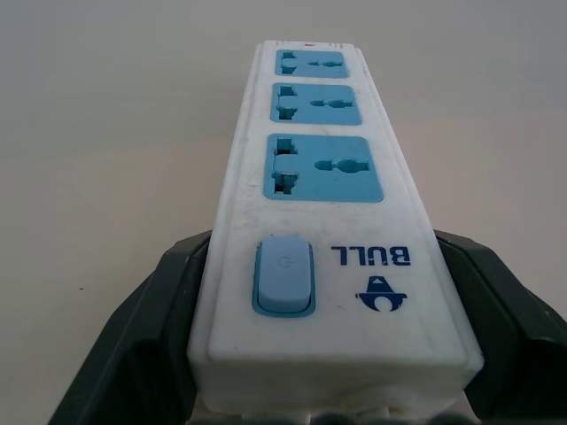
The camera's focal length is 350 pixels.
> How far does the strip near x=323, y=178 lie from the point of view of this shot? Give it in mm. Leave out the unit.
96
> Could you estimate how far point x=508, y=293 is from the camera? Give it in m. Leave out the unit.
0.064
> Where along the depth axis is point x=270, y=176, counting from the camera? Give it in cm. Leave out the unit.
9.7
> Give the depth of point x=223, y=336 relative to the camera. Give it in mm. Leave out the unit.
64
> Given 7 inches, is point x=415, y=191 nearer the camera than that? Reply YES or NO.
YES.
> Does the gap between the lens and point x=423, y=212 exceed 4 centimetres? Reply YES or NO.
YES.
